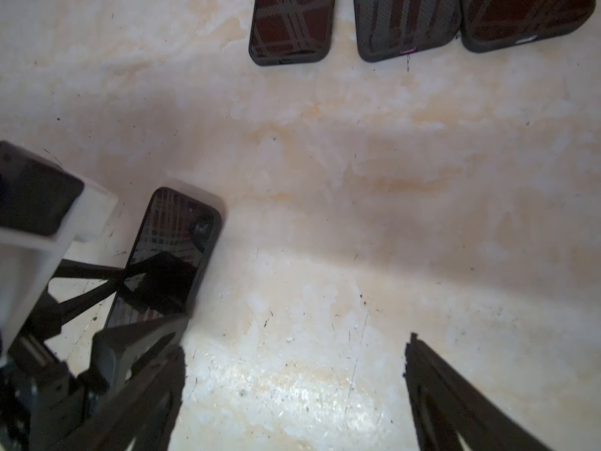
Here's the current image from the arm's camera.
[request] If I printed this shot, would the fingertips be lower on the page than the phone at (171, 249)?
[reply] Yes.
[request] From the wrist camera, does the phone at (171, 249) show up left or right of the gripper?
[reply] From what I can see, left.
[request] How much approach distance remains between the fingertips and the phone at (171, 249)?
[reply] Estimated 0.130 metres.
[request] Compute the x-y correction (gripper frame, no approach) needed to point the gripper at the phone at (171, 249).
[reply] It's 0.108 metres left and 0.036 metres down in the gripper's frame.
